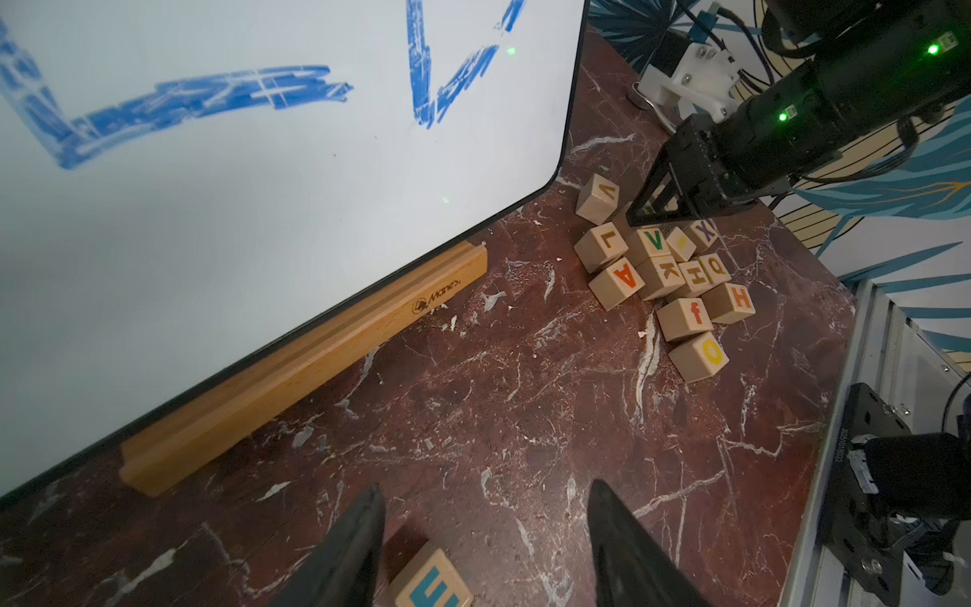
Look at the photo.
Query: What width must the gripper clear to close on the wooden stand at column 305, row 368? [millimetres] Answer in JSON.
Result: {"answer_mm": 25}
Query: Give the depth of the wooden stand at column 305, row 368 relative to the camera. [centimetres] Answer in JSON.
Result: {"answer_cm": 16.0}
